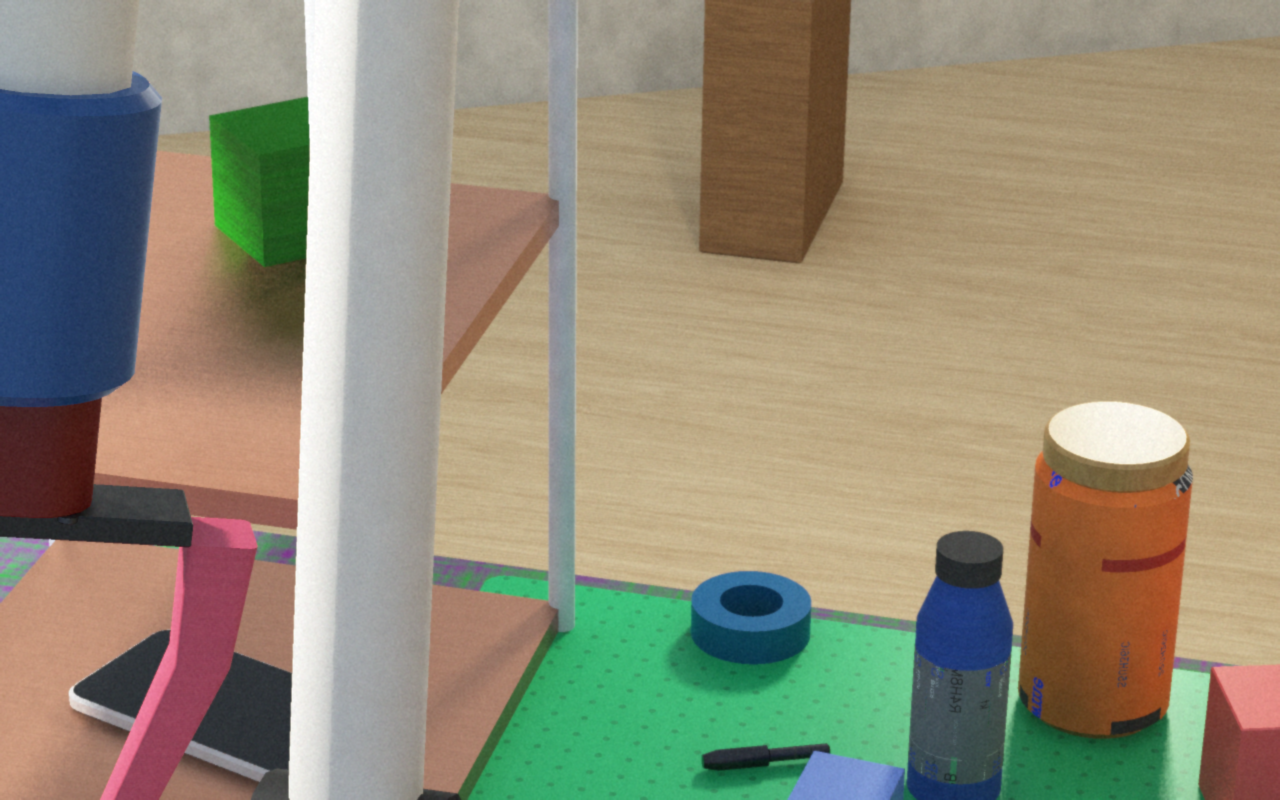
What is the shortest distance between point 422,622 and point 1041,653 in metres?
0.517

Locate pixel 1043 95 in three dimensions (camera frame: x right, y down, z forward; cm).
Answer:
(62.7, -47.3, 485.5)

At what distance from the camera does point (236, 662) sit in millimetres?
1504

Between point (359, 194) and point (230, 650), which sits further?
point (359, 194)

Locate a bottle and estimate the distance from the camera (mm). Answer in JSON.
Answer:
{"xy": [961, 674], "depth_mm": 1403}

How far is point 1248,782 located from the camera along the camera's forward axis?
4.573 ft

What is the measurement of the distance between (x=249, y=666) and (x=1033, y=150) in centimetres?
328.0

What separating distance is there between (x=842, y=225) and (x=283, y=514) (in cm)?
322.1

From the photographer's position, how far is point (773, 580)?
1.587 metres

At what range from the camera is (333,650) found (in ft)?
3.378

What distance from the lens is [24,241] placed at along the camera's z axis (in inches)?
25.86

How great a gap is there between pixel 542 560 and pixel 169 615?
1.966 m

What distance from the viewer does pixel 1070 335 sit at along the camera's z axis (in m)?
4.072

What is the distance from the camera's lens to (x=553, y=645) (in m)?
1.564

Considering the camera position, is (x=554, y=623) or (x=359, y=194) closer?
(x=359, y=194)

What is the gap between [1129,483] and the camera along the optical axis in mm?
1428

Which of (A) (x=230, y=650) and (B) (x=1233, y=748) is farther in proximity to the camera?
(B) (x=1233, y=748)

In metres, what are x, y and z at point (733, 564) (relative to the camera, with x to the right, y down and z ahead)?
(0.105, 0.185, 3.518)
